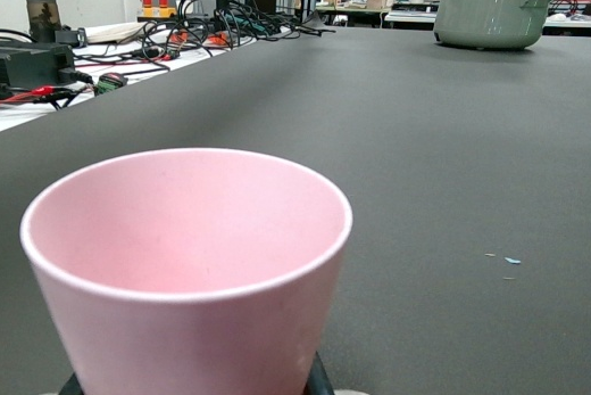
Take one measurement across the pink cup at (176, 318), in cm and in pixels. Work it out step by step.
Actual span: about 5.9 cm
Opposite edges: (52, 318), (324, 318)
Span in pixels = 324 - 52 = 272 px
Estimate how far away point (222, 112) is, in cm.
50.1
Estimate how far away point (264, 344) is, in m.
0.088
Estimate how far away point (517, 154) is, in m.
0.388
